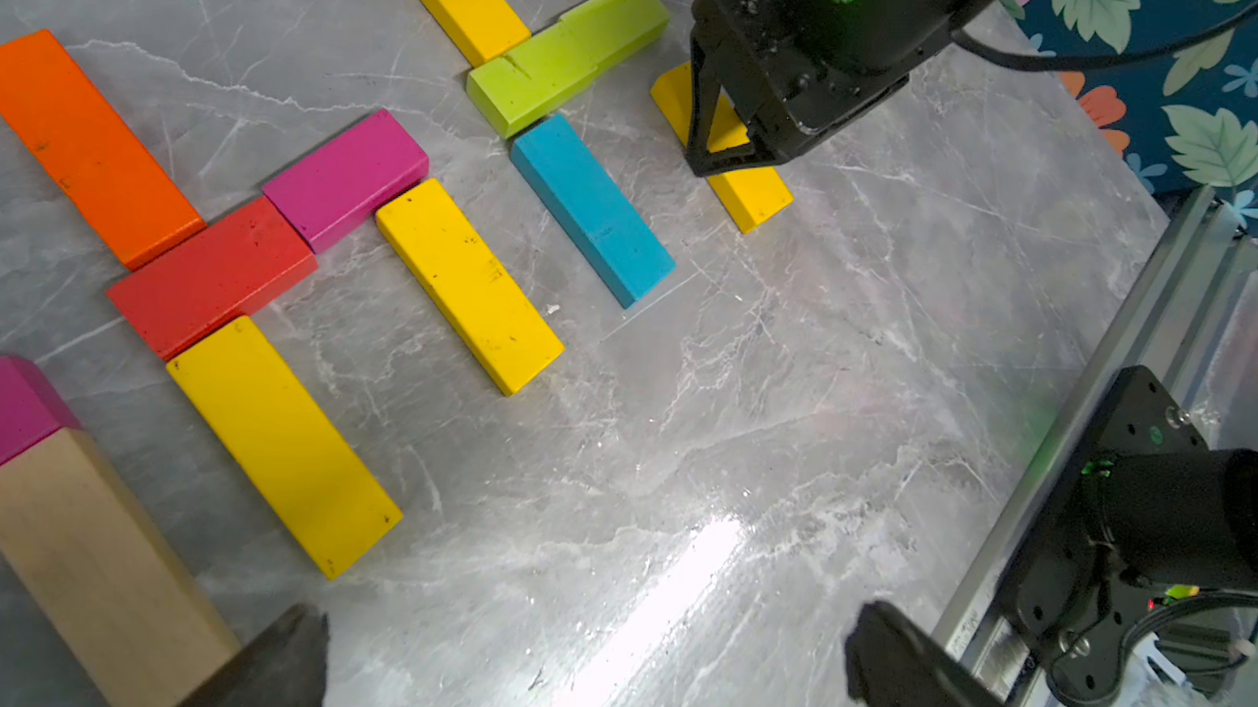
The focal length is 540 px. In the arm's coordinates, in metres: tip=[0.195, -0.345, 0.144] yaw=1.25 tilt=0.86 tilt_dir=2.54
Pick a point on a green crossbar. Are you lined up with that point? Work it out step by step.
Green crossbar: at (573, 48)
Where the gripper would land if lowered straight down: (500, 574)
Gap right in the image ≈ 0.019 m
Gap up in the image ≈ 0.229 m
Image right, in the arm's axes = (cos(yaw), sin(yaw)) = (cos(1.25), sin(1.25)) = (0.315, 0.949)
Image up, in the arm's axes = (-sin(yaw), cos(yaw)) = (-0.949, 0.315)
Move = gap right × image right + gap up × image up = 0.019 × (0.315, 0.949) + 0.229 × (-0.949, 0.315) = (-0.211, 0.090) m
Target = tip + move = (0.195, -0.345) + (-0.211, 0.090) = (-0.016, -0.255) m
Length of the move = √((-0.211)² + 0.090²) = 0.229 m
Lined up (within 0.02 m)? 0.229 ≥ 0.02, so no
